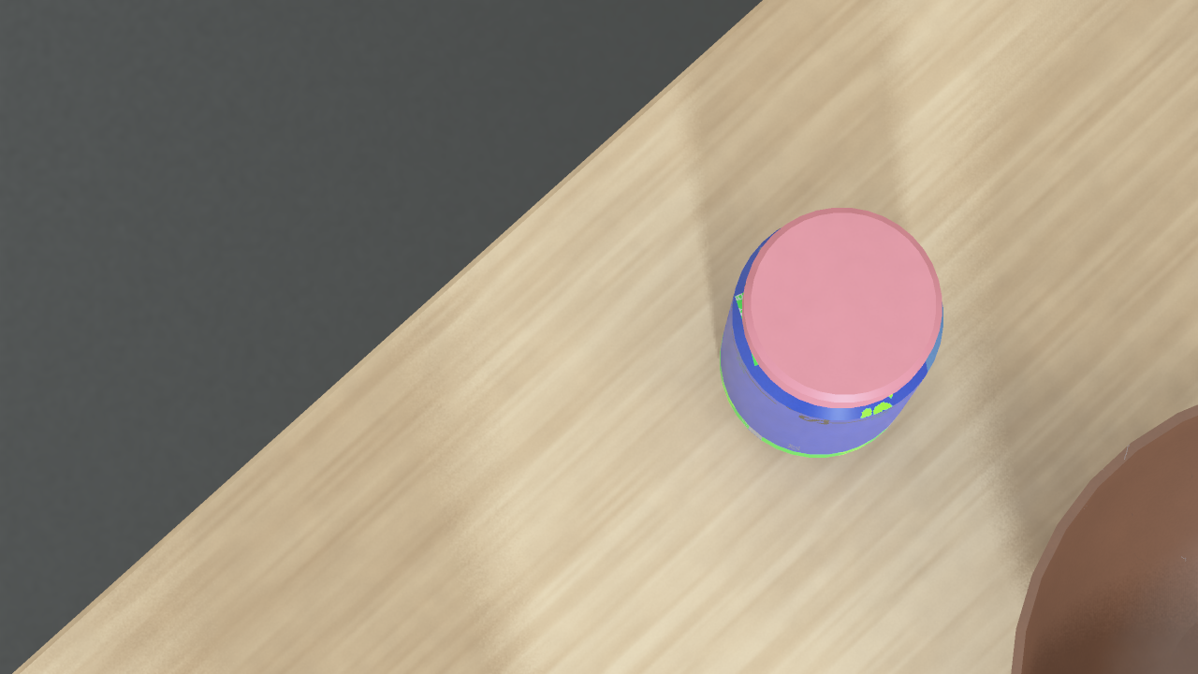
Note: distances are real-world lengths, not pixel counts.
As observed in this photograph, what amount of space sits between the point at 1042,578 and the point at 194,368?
0.827 m

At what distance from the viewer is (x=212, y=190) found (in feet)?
5.436

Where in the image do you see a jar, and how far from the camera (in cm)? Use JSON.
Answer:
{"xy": [830, 331], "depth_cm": 87.2}

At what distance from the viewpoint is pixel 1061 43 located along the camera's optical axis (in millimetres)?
999

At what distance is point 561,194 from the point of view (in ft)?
3.246

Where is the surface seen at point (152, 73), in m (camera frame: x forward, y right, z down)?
(1.668, -0.247, -0.146)

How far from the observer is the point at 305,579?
0.967 metres

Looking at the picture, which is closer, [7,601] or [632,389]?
[632,389]

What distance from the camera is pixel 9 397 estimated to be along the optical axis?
1.636 m

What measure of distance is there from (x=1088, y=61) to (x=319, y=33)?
2.458 ft

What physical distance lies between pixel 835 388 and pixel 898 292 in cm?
3.4

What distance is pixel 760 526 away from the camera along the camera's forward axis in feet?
3.185

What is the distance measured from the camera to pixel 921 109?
995 mm

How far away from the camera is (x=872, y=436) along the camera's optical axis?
3.129ft

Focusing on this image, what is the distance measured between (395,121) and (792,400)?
80.8cm

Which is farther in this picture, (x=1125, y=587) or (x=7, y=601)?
(x=7, y=601)

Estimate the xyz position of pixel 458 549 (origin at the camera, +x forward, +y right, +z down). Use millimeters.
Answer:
(969, -45, 68)

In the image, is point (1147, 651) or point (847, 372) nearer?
point (847, 372)
